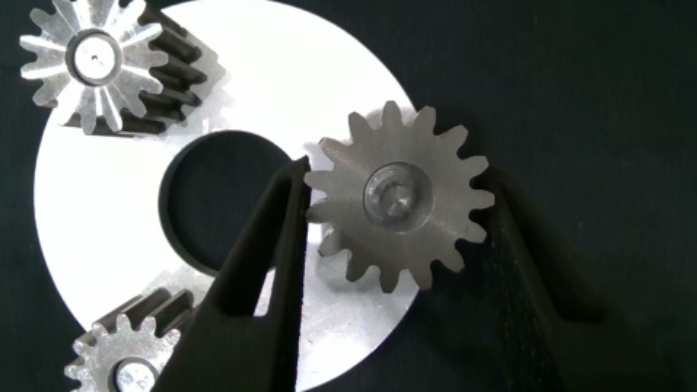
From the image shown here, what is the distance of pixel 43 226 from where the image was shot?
16.2cm

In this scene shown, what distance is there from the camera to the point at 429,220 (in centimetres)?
10.9

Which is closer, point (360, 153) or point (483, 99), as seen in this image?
point (360, 153)

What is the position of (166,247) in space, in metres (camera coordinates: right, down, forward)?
(-0.061, 0.017, 0.159)

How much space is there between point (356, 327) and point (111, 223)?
3.52 inches

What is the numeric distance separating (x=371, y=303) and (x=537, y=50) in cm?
10.3

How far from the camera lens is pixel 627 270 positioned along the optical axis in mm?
166

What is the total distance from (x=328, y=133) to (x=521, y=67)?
0.228 feet

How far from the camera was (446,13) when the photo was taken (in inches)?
6.24

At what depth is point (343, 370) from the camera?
159 millimetres

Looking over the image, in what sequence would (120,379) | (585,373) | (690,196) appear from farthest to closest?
(690,196), (120,379), (585,373)

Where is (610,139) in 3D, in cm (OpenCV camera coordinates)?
(9.0, -2.0, 16.2)

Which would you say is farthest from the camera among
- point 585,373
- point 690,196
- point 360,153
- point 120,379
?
point 690,196

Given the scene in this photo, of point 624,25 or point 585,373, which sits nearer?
point 585,373

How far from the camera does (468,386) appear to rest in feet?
0.560

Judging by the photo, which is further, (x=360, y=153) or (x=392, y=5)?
(x=392, y=5)

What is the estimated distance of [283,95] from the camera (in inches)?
6.00

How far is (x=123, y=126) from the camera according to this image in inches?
5.07

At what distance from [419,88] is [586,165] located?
0.210 ft

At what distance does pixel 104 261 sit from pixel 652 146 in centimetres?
19.2

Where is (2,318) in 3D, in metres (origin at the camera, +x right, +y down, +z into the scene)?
(-0.126, 0.045, 0.172)

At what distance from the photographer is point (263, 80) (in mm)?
152

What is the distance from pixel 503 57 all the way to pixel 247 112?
3.47 inches
